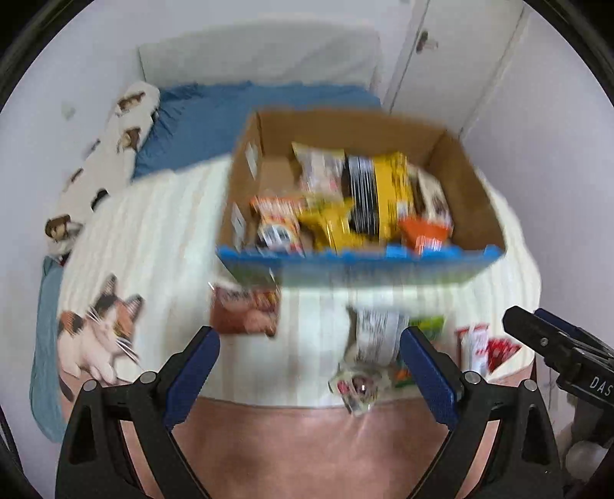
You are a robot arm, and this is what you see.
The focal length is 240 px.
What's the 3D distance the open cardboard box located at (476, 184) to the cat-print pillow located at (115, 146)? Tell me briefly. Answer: Roughly 50.0 in in a straight line.
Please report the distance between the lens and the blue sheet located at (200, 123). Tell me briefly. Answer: Roughly 38.5 in from the viewpoint.
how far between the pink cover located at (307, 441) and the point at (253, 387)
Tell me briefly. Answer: It's about 3.9 in.
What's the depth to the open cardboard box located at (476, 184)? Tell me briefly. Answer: I'd say 10.5 in.
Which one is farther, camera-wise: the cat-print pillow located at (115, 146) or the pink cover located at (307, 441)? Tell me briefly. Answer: The cat-print pillow.
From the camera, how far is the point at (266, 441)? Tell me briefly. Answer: 8.8 in or so.
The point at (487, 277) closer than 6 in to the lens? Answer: No.
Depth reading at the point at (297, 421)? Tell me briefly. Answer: Estimated at 9.3 in.
